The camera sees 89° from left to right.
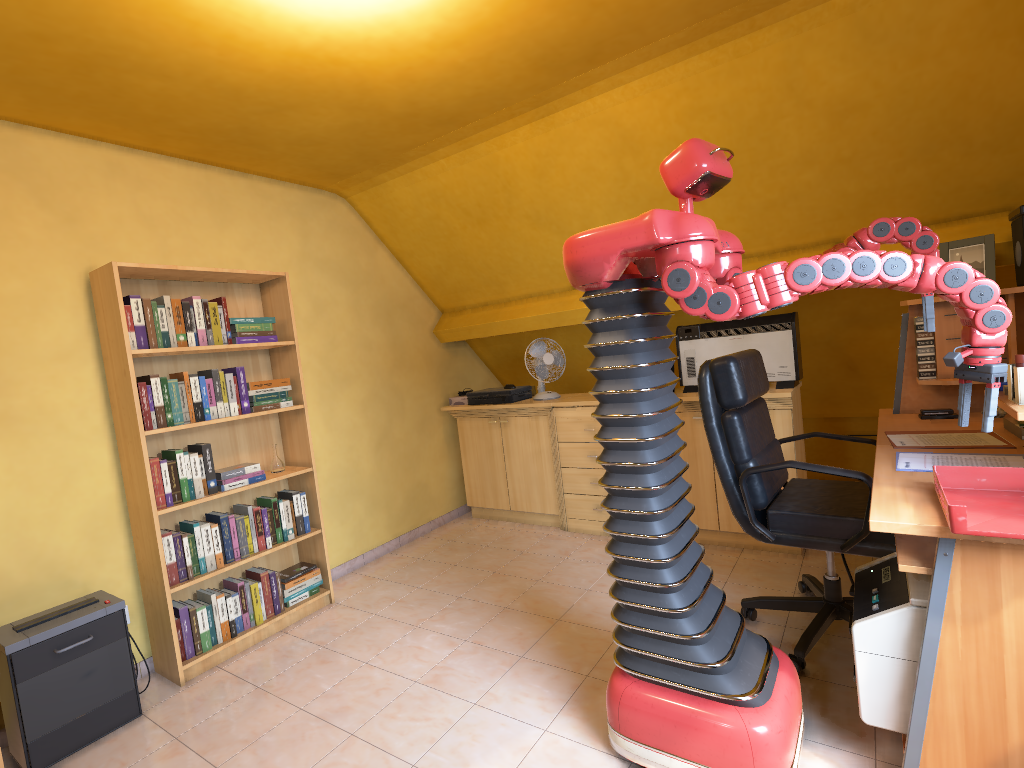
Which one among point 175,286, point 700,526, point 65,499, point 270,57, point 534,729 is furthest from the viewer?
point 700,526

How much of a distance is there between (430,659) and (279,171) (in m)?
2.619

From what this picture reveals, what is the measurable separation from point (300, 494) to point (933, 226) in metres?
3.328

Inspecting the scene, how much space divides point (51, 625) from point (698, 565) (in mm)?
2258

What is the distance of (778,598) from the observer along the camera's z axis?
7.037ft

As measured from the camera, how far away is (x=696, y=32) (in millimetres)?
1998

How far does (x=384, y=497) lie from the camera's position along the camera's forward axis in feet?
11.554

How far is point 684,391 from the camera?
3.143 m

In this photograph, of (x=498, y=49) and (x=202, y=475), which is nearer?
(x=498, y=49)

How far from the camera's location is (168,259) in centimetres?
251.6

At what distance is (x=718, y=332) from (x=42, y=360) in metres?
3.249

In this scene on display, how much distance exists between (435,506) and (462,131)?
256.5 centimetres

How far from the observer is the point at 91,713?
1920 millimetres

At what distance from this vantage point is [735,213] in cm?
264.0

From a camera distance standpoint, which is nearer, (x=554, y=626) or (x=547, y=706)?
(x=547, y=706)

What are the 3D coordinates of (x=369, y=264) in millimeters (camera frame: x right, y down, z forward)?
(-966, -810, 3532)

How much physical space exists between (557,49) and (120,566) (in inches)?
111.63

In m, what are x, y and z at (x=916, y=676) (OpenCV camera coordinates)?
(0.985, 0.712, 1.269)

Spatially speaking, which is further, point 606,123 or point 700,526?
point 700,526

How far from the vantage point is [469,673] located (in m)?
2.080

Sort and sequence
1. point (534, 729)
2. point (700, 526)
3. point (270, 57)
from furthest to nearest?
1. point (700, 526)
2. point (270, 57)
3. point (534, 729)

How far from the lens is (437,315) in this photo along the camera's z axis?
4058 millimetres

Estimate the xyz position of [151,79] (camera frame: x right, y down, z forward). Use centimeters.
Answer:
(-131.6, -111.2, 190.3)
